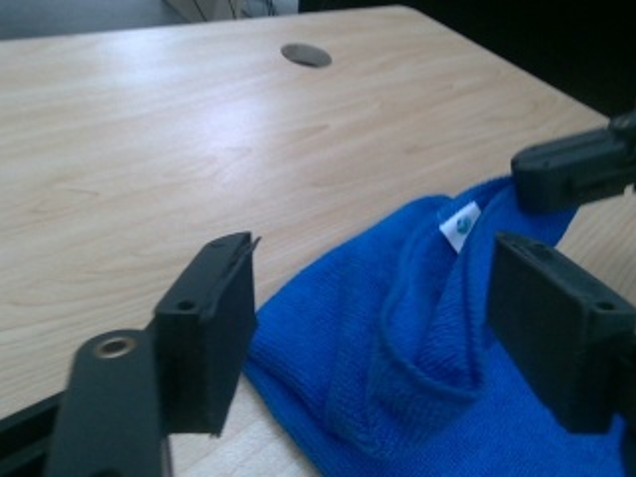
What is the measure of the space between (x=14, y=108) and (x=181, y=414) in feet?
0.940

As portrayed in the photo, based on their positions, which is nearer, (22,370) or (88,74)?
(22,370)

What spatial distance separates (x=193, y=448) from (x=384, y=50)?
42.4cm

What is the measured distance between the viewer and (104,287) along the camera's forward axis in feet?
0.653

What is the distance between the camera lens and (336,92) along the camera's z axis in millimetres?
371

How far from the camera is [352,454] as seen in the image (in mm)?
163

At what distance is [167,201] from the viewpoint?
244 millimetres

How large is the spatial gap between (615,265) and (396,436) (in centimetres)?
22.0

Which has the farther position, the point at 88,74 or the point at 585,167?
the point at 88,74

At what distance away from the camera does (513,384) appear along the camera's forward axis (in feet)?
0.653

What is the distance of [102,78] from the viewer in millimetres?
315

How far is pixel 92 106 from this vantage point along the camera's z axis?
29.1cm

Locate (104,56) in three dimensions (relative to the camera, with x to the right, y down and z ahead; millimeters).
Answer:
(-166, -142, 337)

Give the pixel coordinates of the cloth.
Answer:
[402,366]

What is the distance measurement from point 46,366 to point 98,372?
0.137 meters

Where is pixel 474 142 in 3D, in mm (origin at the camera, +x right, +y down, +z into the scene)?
(132, -82, 362)

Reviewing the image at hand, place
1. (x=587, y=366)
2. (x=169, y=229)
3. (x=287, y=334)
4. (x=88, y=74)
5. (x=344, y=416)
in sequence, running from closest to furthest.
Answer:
(x=587, y=366)
(x=344, y=416)
(x=287, y=334)
(x=169, y=229)
(x=88, y=74)

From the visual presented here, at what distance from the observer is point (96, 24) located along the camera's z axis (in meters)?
1.554
